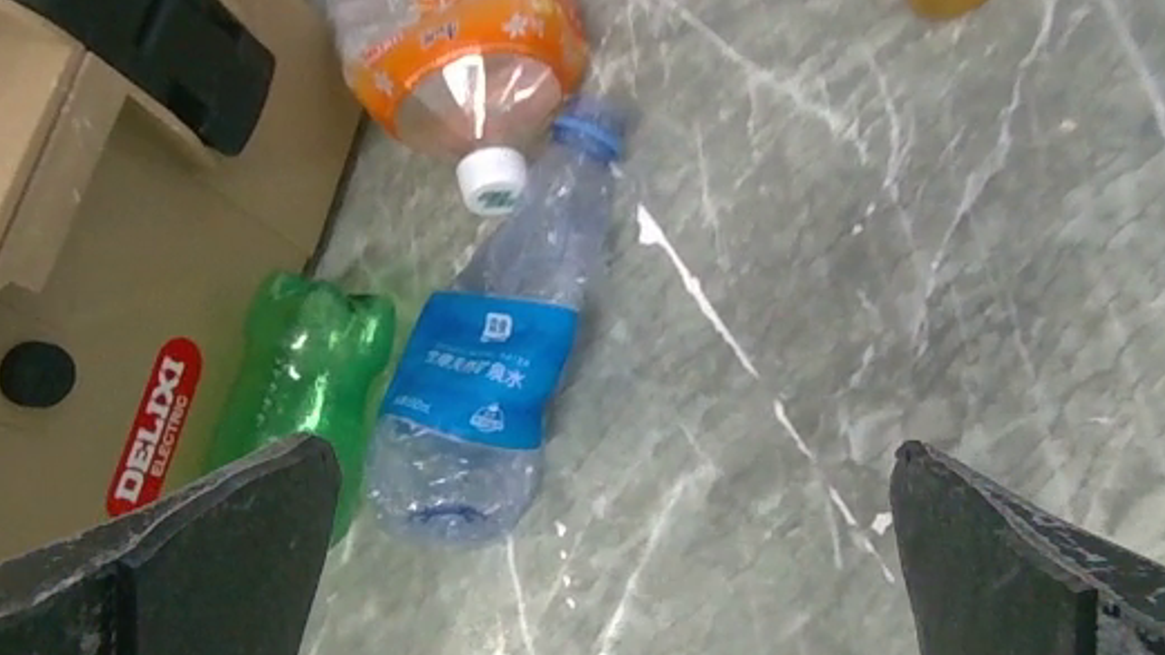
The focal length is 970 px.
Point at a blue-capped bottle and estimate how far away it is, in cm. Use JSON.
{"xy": [459, 437], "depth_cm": 37.5}
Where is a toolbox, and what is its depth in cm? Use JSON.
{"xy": [30, 110], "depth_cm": 30.6}
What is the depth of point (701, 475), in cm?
38.6
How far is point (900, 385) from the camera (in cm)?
37.3
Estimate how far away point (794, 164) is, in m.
0.421
